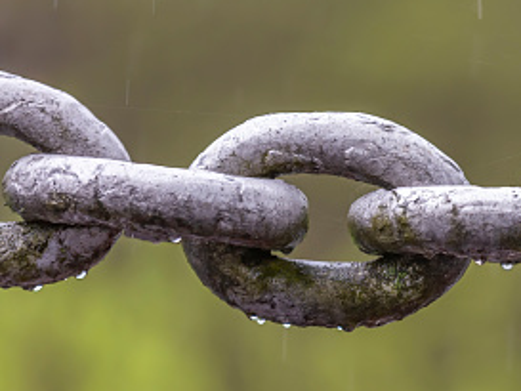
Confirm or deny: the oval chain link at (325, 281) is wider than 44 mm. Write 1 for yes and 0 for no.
1

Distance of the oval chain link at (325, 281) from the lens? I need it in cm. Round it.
About 53 cm from the camera.

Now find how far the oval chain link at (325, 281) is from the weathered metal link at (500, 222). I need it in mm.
approx 70 mm

